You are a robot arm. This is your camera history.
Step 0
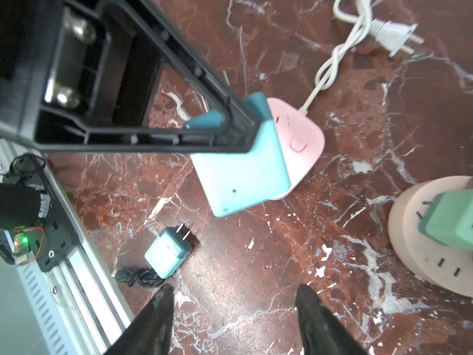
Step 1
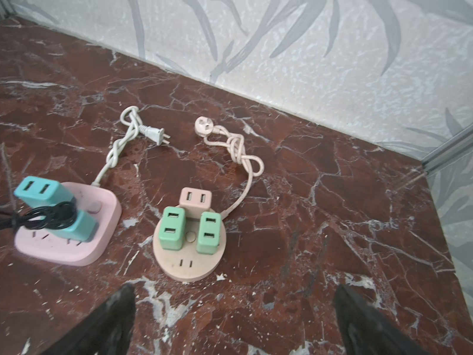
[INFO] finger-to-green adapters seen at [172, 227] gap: 16 cm
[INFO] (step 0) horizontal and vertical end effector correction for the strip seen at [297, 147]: 8 cm to the right, 1 cm up
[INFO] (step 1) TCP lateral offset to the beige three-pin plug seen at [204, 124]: 5 cm to the left
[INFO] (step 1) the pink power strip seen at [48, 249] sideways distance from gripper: 22 cm to the left
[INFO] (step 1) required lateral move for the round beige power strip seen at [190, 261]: left
